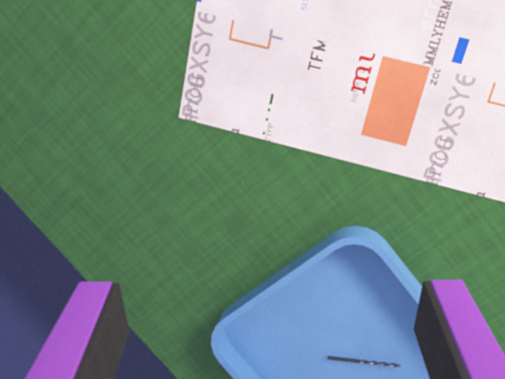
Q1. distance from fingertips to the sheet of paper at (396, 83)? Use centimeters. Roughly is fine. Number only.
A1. 26

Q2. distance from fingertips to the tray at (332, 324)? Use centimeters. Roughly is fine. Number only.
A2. 28

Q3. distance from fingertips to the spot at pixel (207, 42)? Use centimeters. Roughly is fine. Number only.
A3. 27

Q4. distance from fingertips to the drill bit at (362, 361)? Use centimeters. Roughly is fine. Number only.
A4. 30

